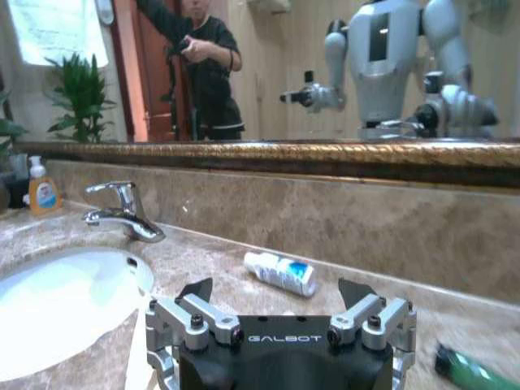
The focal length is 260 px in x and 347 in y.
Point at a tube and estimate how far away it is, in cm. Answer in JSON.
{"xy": [280, 271], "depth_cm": 44.9}
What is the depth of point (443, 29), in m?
1.002
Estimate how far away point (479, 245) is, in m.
0.380
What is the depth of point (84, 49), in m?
1.458
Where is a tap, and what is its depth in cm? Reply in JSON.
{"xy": [122, 211], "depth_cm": 66.1}
